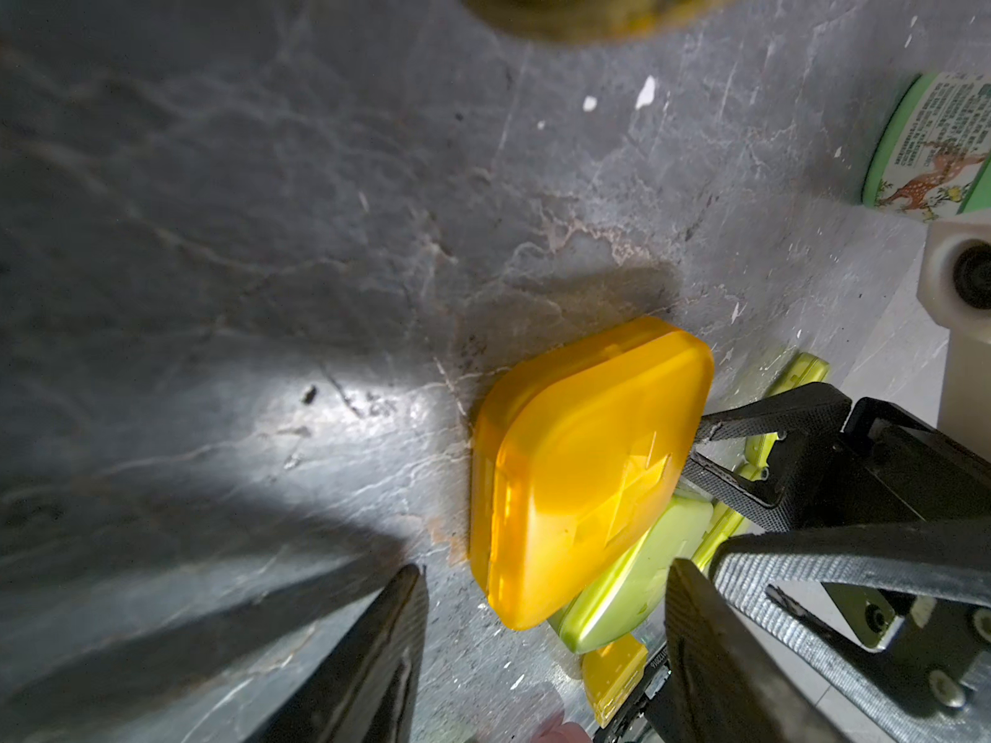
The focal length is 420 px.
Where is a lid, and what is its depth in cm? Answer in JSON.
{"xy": [590, 416], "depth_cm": 8.5}
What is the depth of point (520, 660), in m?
0.176
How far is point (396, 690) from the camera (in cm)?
6.8
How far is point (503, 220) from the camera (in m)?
0.073
